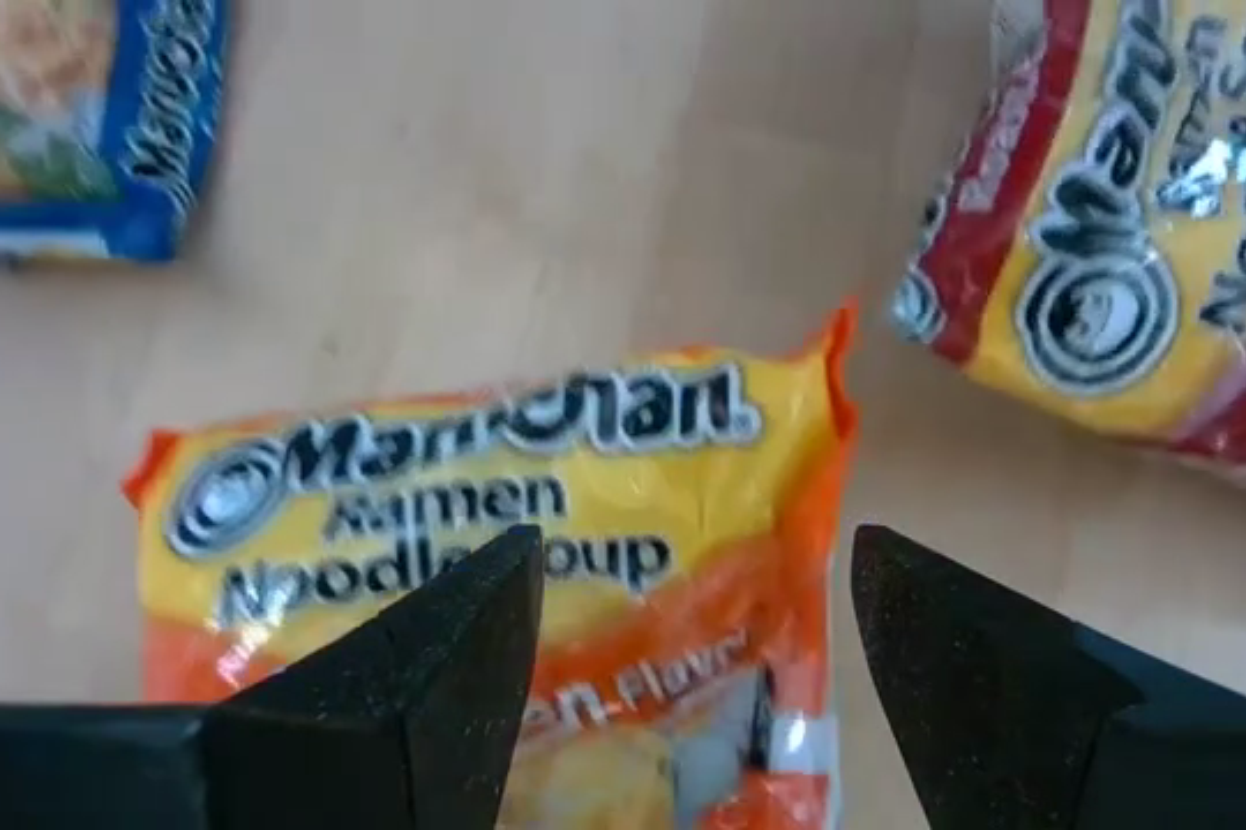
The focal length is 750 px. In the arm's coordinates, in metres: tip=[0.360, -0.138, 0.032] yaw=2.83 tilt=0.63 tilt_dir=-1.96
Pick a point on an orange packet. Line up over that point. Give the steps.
Orange packet: at (654, 503)
Spot straight below the gripper: (694, 552)
Offset right in the picture ≈ -0.005 m
Offset up in the picture ≈ 0.007 m
Picture right, in the arm's axes = (cos(yaw), sin(yaw)) = (cos(2.83), sin(2.83)) = (-0.952, 0.307)
Picture up, in the arm's axes = (-sin(yaw), cos(yaw)) = (-0.307, -0.952)
Move = offset right × picture right + offset up × picture up = -0.005 × (-0.952, 0.307) + 0.007 × (-0.307, -0.952) = (0.003, -0.008) m
Target = tip + move = (0.360, -0.138) + (0.003, -0.008) = (0.363, -0.146) m
Length of the move = √(0.003² + (-0.008)²) = 0.009 m
Lined up to begin with (within 0.02 m)? 0.009 < 0.02, so yes
